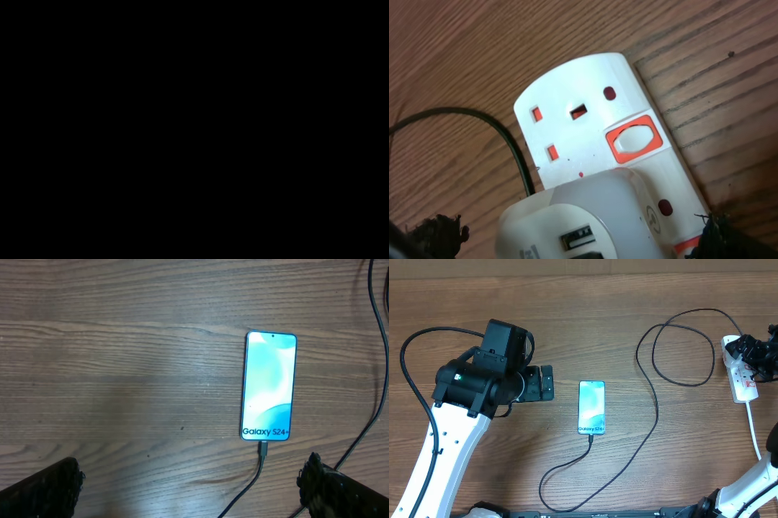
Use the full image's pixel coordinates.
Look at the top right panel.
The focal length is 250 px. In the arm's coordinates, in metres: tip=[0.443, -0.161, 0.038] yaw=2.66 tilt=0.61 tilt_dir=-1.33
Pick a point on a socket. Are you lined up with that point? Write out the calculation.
Socket: at (561, 89)
Where the gripper would land if it went straight down: (581, 230)
Error right in the image ≈ -0.021 m
Error up in the image ≈ 0.059 m
Image right, in the arm's axes = (cos(yaw), sin(yaw)) = (cos(2.66), sin(2.66)) = (-0.886, 0.463)
Image up, in the arm's axes = (-sin(yaw), cos(yaw)) = (-0.463, -0.886)
Move = error right × image right + error up × image up = -0.021 × (-0.886, 0.463) + 0.059 × (-0.463, -0.886) = (-0.009, -0.062) m
New position = tip + move = (0.443, -0.161) + (-0.009, -0.062) = (0.434, -0.223) m
Length of the move = √((-0.009)² + (-0.062)²) = 0.063 m
Lined up (within 0.02 m)? 0.063 ≥ 0.02, so no
